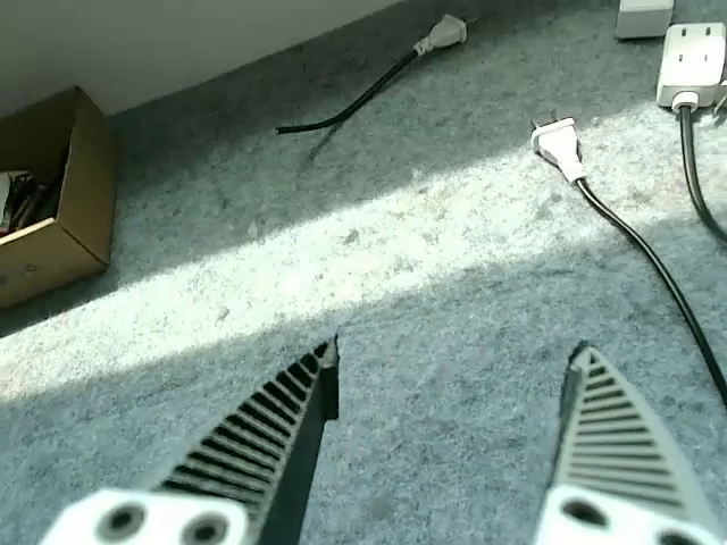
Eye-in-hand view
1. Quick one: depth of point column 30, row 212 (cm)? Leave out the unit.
39.0
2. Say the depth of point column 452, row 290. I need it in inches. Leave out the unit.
10.4
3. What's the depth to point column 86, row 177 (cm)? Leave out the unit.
36.6
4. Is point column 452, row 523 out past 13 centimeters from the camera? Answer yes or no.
yes
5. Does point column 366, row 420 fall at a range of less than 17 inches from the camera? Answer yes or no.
yes
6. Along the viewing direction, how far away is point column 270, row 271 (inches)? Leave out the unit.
12.1
